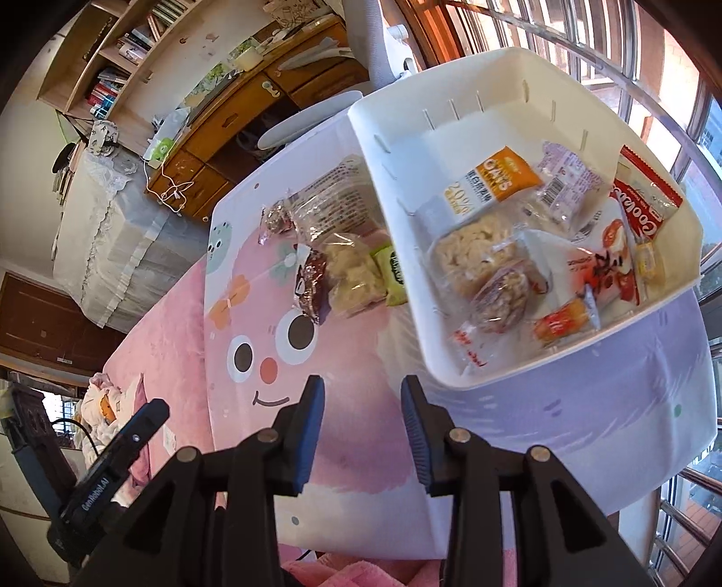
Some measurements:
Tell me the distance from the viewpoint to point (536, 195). 18.8 cm
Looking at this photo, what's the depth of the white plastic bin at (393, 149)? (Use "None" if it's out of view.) 31.7 cm
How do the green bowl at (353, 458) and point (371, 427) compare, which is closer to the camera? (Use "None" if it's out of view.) None
